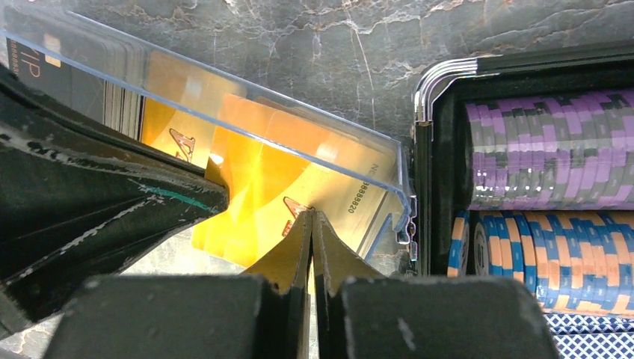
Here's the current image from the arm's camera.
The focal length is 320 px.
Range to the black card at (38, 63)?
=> The depth is 15.1 centimeters.
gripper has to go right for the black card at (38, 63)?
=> No
